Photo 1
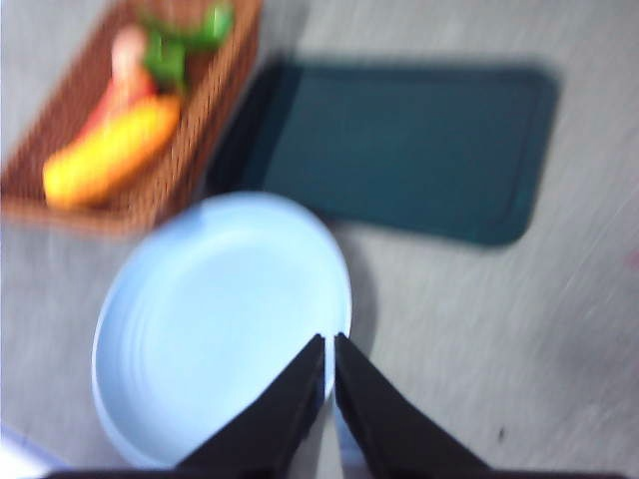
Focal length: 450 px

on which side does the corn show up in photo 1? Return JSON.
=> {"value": "left"}
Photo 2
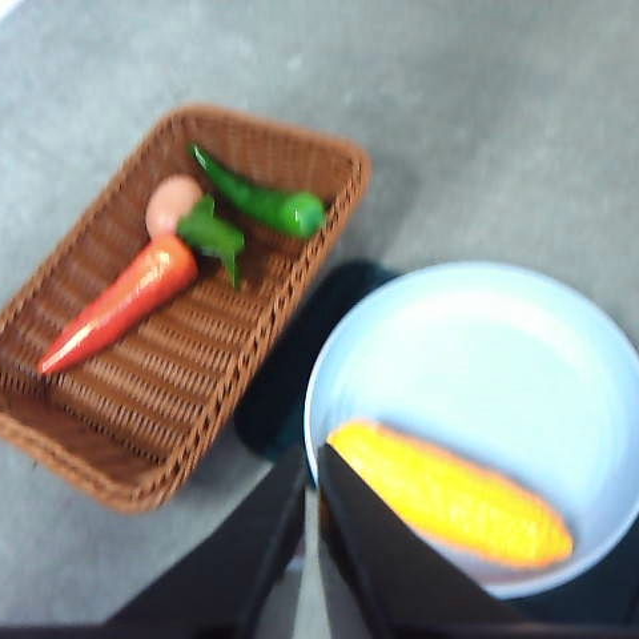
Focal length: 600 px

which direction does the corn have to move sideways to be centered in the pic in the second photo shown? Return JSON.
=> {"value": "left"}
